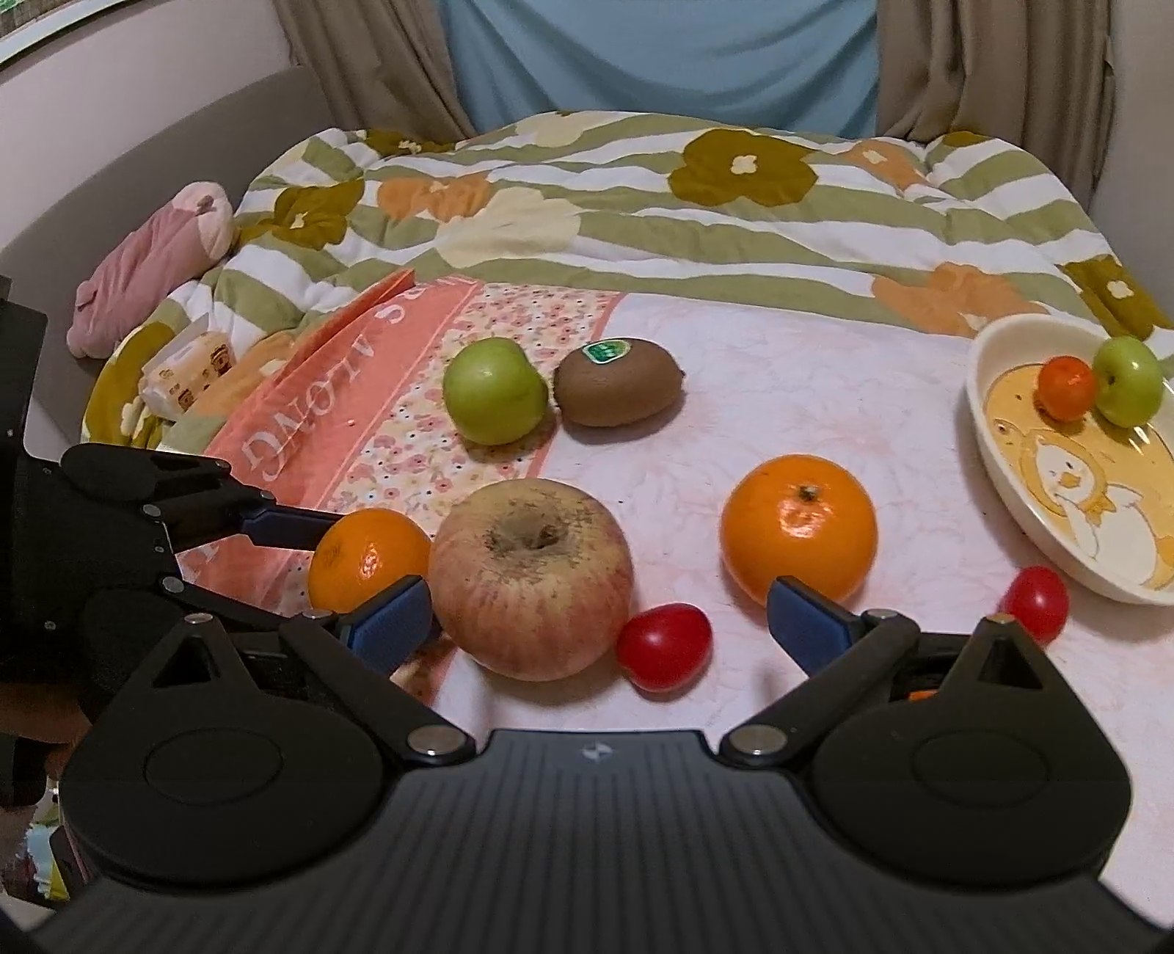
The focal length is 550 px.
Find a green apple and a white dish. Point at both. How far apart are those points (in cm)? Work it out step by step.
Green apple: pixel (495, 395), depth ~ 25.3 cm
White dish: pixel (1025, 339), depth ~ 24.9 cm
Difference across the image ~ 30.7 cm
Depth difference = 25.3 - 24.9 = 0.4 cm
Total distance = sqrt(difference across the image**2 + depth difference**2) = sqrt(30.7**2 + 0.4**2) = 30.7 cm
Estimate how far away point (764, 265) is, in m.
0.656
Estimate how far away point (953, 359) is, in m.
0.277
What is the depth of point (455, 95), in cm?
123.5
